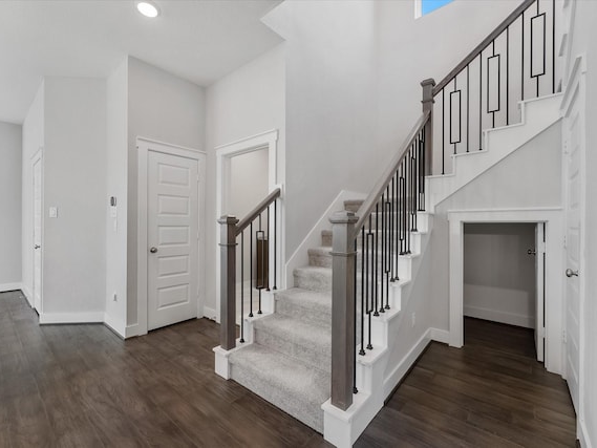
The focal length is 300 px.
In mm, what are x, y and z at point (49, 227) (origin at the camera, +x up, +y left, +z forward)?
(-38, 3080, 3665)

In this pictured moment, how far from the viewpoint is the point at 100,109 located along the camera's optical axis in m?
3.79

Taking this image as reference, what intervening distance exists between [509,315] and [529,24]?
138 inches

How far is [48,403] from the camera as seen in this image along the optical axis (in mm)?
2151

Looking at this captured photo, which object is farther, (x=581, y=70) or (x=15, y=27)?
(x=15, y=27)

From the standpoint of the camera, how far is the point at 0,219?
17.2 feet

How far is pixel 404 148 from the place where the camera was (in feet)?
8.58

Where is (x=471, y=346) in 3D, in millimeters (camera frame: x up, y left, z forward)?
(-1269, -1787, 3199)

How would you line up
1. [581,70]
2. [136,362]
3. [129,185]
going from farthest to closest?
[129,185] → [136,362] → [581,70]

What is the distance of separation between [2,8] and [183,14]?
151cm

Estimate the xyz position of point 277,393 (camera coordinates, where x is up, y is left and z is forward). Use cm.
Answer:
(-122, 15, 217)

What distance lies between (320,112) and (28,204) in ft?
16.1

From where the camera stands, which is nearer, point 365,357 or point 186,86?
point 365,357

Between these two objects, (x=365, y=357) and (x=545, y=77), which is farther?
(x=545, y=77)

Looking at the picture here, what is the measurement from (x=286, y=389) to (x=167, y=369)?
1208 mm

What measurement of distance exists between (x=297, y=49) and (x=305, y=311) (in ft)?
8.59

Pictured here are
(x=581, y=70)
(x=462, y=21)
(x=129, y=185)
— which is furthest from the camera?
(x=462, y=21)

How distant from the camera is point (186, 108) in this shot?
382 centimetres

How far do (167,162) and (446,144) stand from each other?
3.70 meters

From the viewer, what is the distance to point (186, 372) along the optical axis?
260 cm

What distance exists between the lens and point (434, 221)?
329 cm

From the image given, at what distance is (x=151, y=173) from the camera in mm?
3488

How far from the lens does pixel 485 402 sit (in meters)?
2.24
